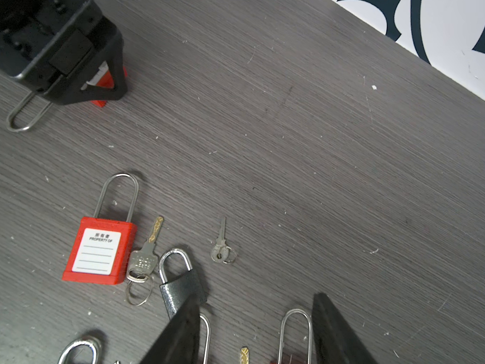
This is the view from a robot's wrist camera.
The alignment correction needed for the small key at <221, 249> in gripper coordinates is 0.03 m left and 0.08 m down.
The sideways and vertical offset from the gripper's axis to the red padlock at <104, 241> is 0.12 m left and 0.05 m down.
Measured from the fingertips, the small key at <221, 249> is 0.14 m away.
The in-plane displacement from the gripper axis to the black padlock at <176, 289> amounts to 0.07 m left and 0.09 m down.
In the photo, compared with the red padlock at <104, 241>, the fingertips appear lower.
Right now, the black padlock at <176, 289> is 0.13 m from the gripper tips.
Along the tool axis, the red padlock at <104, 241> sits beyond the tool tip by 0.09 m.
